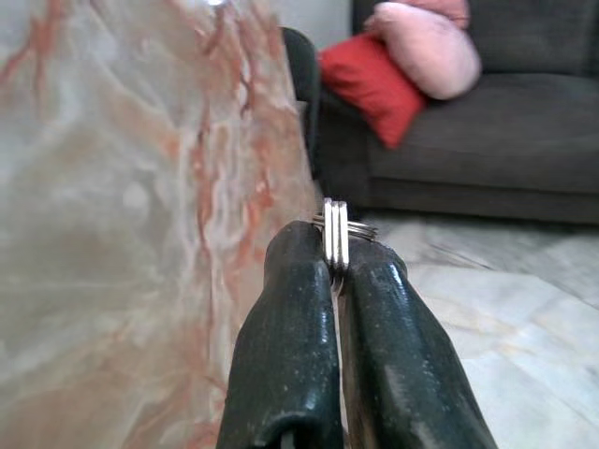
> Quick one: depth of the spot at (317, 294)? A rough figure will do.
0.07 m.
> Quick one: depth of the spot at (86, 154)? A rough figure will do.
0.24 m.
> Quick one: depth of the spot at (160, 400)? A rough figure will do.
0.30 m.
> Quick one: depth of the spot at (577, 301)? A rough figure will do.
1.04 m.
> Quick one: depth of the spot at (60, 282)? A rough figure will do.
0.22 m.
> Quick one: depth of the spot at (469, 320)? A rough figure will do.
1.04 m.
